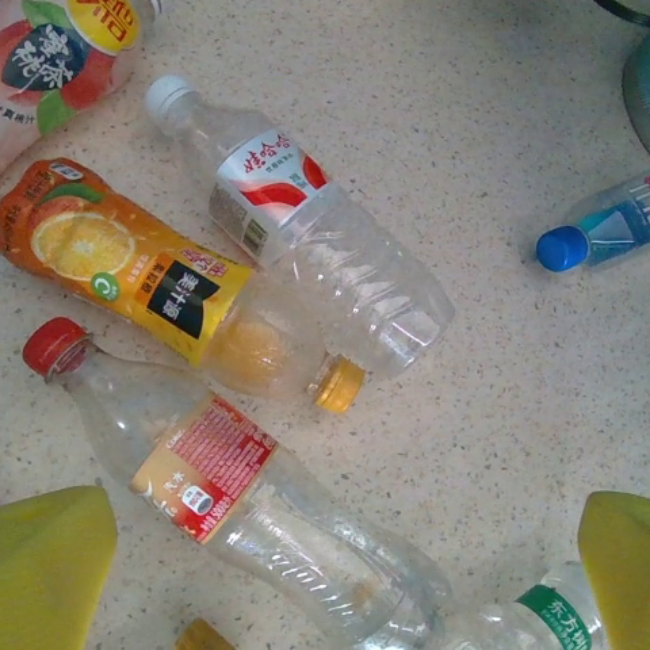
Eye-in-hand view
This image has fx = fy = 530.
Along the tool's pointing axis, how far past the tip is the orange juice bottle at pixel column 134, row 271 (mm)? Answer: Roughly 176 millimetres.
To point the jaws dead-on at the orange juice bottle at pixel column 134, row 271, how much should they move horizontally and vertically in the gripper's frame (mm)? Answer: The gripper should go 105 millimetres left and 23 millimetres down.
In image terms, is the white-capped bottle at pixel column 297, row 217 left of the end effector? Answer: Yes
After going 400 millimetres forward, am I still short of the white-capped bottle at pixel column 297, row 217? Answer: No
